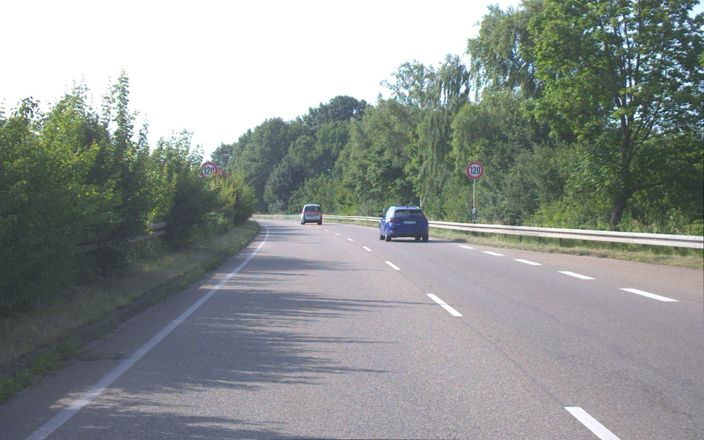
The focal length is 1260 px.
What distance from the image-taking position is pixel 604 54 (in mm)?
38239

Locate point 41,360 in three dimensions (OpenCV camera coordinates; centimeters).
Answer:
(-275, 129, 1121)

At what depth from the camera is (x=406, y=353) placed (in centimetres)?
1289

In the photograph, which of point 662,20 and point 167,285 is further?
point 662,20

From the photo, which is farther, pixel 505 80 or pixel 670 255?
pixel 505 80

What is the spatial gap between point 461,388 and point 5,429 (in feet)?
12.6

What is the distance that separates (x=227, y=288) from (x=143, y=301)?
4919 mm

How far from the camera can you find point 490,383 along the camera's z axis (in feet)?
35.3

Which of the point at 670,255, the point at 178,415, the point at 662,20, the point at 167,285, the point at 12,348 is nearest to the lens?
the point at 178,415

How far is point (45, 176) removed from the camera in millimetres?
12629

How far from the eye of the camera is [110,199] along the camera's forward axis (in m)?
17.8

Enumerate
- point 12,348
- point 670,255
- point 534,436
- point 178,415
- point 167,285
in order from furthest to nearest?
point 670,255 > point 167,285 > point 12,348 > point 178,415 > point 534,436

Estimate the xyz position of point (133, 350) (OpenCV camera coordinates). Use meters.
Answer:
(-2.26, 1.40, 13.10)

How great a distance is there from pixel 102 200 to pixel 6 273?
5274mm

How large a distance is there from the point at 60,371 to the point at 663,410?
5214 millimetres

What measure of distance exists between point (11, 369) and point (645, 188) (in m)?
31.8

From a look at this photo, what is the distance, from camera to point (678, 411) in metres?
9.40

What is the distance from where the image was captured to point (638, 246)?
36.9 m

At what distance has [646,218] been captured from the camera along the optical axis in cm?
4297

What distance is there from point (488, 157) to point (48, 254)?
48.0 m

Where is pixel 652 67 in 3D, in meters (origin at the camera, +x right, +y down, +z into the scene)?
(10.30, -5.01, 42.77)

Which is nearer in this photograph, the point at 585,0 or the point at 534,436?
the point at 534,436

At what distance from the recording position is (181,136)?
31.0 metres
